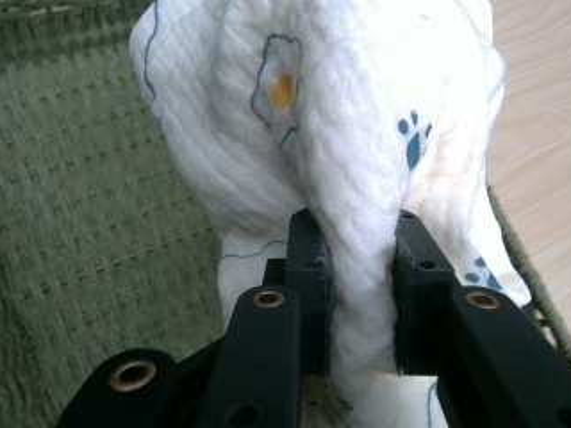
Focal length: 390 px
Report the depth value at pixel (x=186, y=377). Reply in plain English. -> About 6.4 centimetres from the camera.
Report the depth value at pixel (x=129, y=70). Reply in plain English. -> About 29.7 centimetres from the camera.
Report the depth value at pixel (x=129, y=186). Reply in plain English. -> About 27.7 centimetres from the camera.
